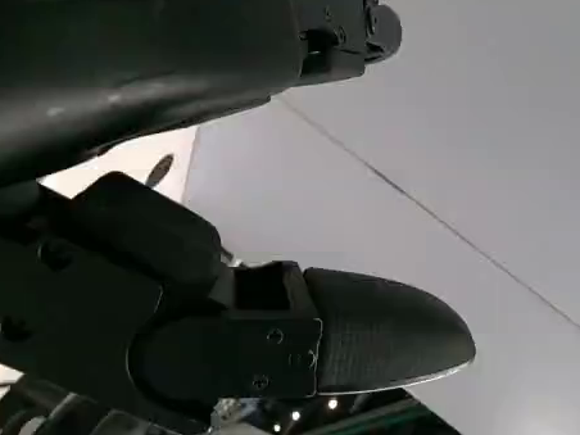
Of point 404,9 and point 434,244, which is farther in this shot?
point 434,244

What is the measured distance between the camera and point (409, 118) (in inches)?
20.20

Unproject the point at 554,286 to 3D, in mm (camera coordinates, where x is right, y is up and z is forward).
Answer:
(294, -77, 548)

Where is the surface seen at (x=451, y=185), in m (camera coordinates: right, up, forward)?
(0.174, 0.035, 0.540)

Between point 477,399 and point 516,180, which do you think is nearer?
point 516,180

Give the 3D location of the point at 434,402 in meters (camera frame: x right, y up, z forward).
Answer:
(0.245, -0.314, 0.848)

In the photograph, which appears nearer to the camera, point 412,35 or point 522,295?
point 412,35

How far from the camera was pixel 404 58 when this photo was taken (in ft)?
1.55

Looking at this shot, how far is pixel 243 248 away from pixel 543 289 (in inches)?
18.81

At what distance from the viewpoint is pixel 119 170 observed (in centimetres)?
58.1

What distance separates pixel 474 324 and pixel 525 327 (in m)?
0.07

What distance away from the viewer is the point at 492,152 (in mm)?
485

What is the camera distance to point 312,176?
65.4 centimetres

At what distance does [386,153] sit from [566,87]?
198 mm

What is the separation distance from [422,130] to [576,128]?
144 millimetres

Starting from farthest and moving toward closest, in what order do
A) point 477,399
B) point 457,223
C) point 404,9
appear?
point 477,399, point 457,223, point 404,9

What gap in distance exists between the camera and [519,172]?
48.3 centimetres

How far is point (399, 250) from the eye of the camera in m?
0.65

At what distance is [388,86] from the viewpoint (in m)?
0.50

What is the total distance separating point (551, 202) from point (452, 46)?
183mm

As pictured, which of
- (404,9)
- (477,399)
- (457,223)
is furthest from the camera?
(477,399)

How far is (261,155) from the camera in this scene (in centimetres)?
68.6

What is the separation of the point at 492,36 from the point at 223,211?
0.52 meters
